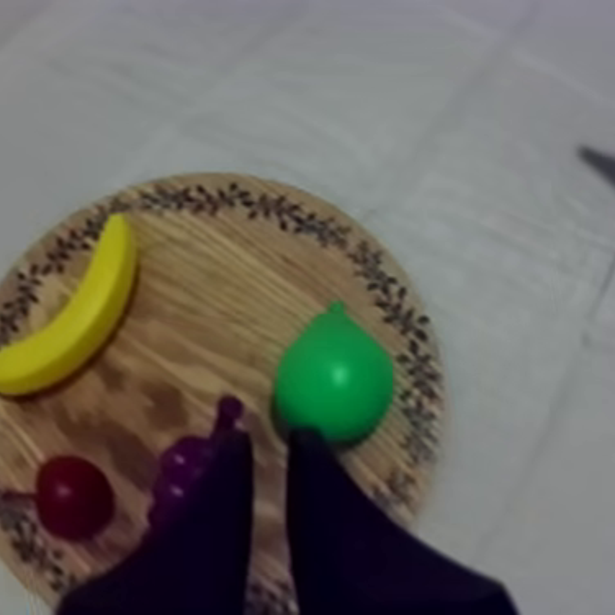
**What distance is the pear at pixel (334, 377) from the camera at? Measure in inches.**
13.5 inches.

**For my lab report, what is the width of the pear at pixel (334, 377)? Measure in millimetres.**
69 millimetres.

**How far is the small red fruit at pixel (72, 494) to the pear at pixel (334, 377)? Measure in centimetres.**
16.5 centimetres.

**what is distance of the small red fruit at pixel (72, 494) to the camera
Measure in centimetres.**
34.6 centimetres.

